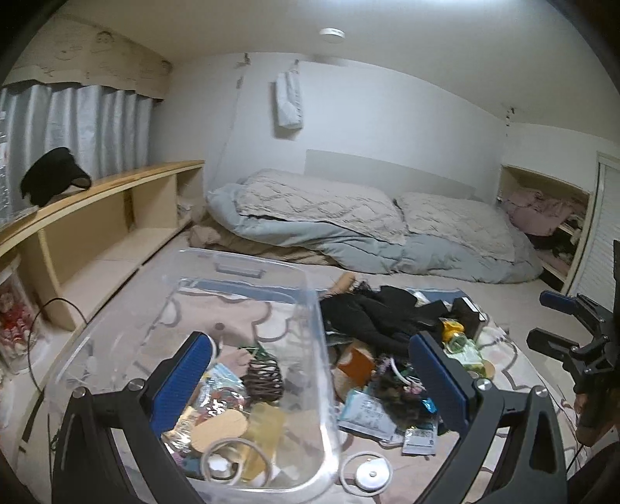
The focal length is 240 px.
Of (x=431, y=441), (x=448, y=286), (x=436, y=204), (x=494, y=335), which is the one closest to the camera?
(x=431, y=441)

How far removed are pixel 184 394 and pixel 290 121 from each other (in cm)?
112.8

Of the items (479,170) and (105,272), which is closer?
(105,272)

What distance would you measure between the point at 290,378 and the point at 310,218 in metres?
0.582

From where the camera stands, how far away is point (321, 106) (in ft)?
3.313

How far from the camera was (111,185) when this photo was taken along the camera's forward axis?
1.420 feet

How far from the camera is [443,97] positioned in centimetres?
96.5

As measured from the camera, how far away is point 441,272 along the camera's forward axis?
87.7 centimetres

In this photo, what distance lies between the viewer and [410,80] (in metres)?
0.928

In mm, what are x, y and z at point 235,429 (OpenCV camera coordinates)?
(-96, 219, 255)

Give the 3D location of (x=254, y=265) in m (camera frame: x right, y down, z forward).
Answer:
(-0.094, 0.000, 0.413)

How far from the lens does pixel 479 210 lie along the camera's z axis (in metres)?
1.016

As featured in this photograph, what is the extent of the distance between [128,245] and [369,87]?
1.341 m

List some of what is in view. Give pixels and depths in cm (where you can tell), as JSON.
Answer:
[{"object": "round ceiling light", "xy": [331, 33]}, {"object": "grey-and-beige quilt", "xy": [348, 216], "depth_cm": 86.1}, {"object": "clear bin", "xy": [310, 294]}]

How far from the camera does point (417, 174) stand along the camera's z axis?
1181 mm

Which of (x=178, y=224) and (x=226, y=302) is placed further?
(x=178, y=224)

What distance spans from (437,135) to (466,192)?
1.367 ft

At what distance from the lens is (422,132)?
107.4 cm
